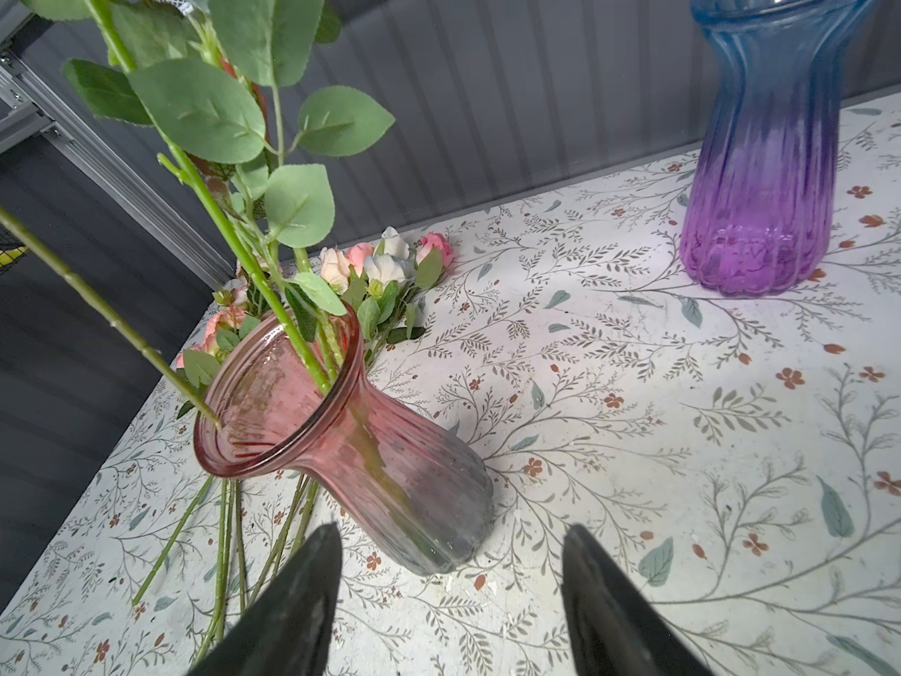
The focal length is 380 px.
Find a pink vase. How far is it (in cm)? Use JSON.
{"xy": [409, 480], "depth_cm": 23.4}
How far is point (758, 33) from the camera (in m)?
0.214
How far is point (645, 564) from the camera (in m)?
0.261
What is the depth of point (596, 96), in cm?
50.1
